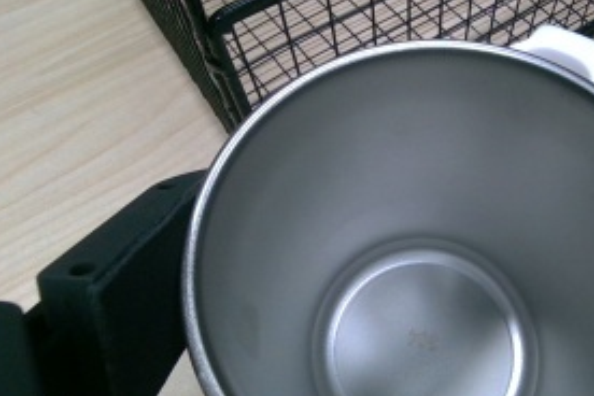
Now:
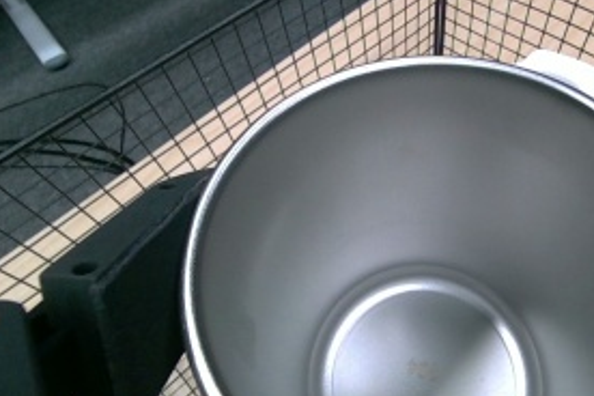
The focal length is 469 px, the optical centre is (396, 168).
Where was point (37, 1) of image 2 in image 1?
out of view
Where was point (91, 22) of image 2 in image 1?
out of view
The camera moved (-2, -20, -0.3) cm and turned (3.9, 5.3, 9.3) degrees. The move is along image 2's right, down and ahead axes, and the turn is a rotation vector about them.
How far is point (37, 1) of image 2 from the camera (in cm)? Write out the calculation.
Match in image 1: out of view, so can't triangulate
Depth by eye ≈ 163.6 cm
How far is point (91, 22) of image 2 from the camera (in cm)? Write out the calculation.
Match in image 1: out of view, so can't triangulate
Depth by eye ≈ 155.4 cm
